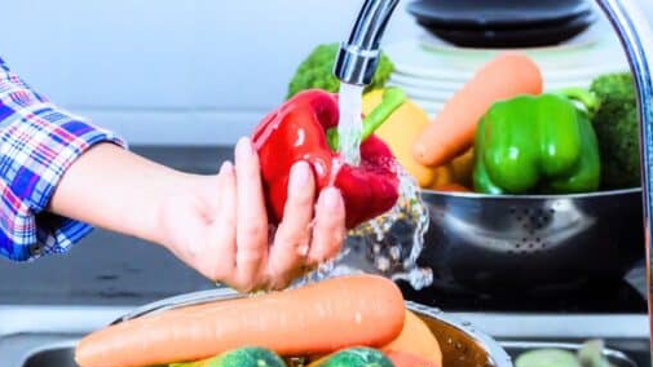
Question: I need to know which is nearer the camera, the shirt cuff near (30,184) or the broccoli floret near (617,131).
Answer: The shirt cuff

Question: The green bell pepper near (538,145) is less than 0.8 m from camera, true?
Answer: No

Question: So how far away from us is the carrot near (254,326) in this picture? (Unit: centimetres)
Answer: 147.2 cm

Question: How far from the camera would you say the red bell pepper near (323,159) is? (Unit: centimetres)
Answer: 142.2 cm

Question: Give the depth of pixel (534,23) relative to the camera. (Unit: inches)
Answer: 81.4 in

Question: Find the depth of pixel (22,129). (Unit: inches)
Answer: 62.3 in

